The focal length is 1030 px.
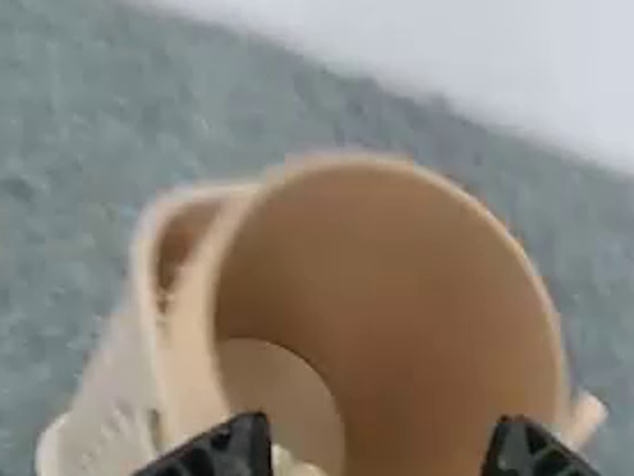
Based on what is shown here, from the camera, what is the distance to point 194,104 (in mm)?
405

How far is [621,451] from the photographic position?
407mm

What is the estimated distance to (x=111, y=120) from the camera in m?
0.389

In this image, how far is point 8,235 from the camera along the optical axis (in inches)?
14.05

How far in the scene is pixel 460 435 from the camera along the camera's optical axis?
0.224 meters

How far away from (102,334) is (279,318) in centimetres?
12.2

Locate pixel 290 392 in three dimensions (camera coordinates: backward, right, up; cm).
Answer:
(-25.7, -0.7, -3.8)

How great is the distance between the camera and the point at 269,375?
0.838ft

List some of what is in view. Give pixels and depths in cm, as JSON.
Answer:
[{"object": "held cup", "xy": [375, 302], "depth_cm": 23.7}]

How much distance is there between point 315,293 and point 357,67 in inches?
8.54

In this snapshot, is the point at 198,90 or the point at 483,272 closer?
the point at 483,272

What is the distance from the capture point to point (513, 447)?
12.3 centimetres

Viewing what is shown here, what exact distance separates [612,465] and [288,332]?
0.204m

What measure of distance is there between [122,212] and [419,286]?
0.175 m

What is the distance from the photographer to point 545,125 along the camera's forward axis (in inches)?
17.93

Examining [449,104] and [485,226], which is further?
[449,104]

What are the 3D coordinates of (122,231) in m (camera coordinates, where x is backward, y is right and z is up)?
(-0.372, -0.069, 0.002)

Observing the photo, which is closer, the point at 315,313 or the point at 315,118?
the point at 315,313
